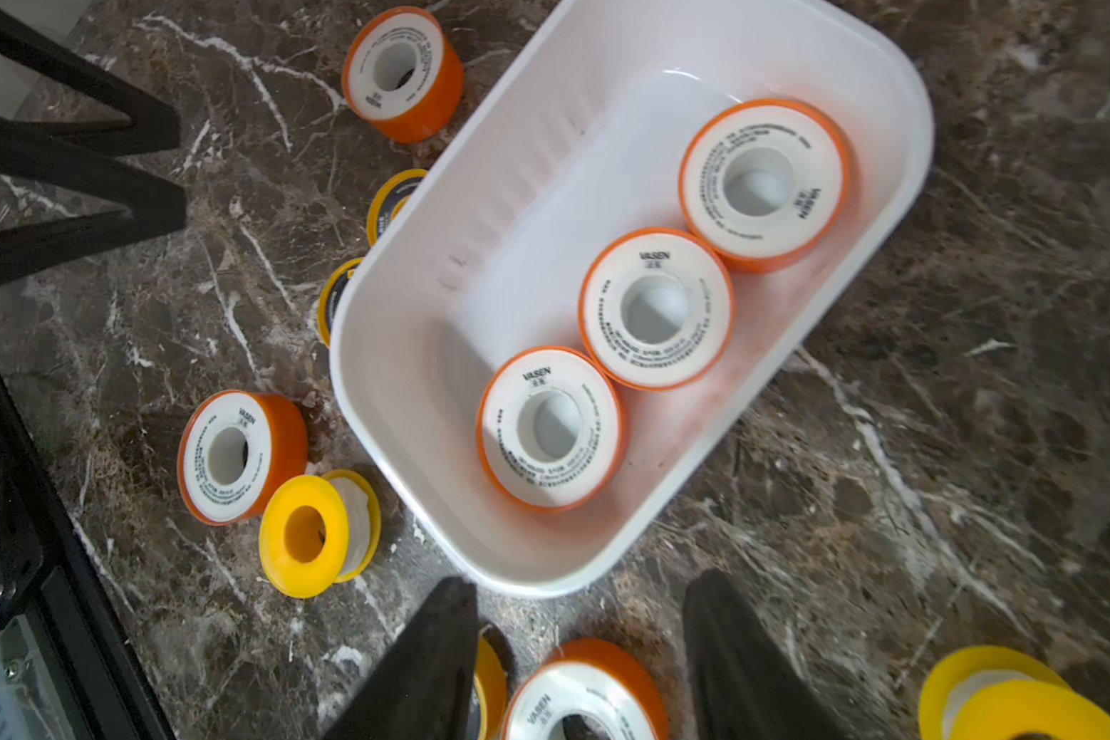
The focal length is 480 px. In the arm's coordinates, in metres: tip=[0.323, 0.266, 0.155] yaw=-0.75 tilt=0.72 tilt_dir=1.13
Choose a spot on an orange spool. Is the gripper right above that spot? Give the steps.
Orange spool: at (588, 705)
Spot straight below the gripper: (638, 529)
Gap right in the image ≈ -0.030 m
Gap up in the image ≈ -0.075 m
Image right, in the arm's axes = (cos(yaw), sin(yaw)) = (cos(-0.75), sin(-0.75)) = (0.732, -0.682)
Image up, in the arm's axes = (-sin(yaw), cos(yaw)) = (0.682, 0.732)
Move = gap right × image right + gap up × image up = -0.030 × (0.732, -0.682) + (-0.075) × (0.682, 0.732) = (-0.073, -0.034) m
New position = tip + move = (0.323, 0.266) + (-0.073, -0.034) = (0.250, 0.232) m
Length of the move = √((-0.073)² + (-0.034)²) = 0.081 m
Lined up (within 0.02 m)? 0.081 ≥ 0.02, so no
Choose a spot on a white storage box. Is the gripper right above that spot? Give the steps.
White storage box: at (410, 286)
Spot straight below the gripper: (638, 529)
Gap right in the image ≈ -0.118 m
Gap up in the image ≈ 0.098 m
Image right, in the arm's axes = (cos(yaw), sin(yaw)) = (cos(-0.75), sin(-0.75)) = (0.732, -0.682)
Image up, in the arm's axes = (-sin(yaw), cos(yaw)) = (0.682, 0.732)
Move = gap right × image right + gap up × image up = -0.118 × (0.732, -0.682) + 0.098 × (0.682, 0.732) = (-0.020, 0.152) m
New position = tip + move = (0.323, 0.266) + (-0.020, 0.152) = (0.303, 0.418) m
Length of the move = √((-0.020)² + 0.152²) = 0.153 m
Lined up (within 0.02 m)? 0.153 ≥ 0.02, so no
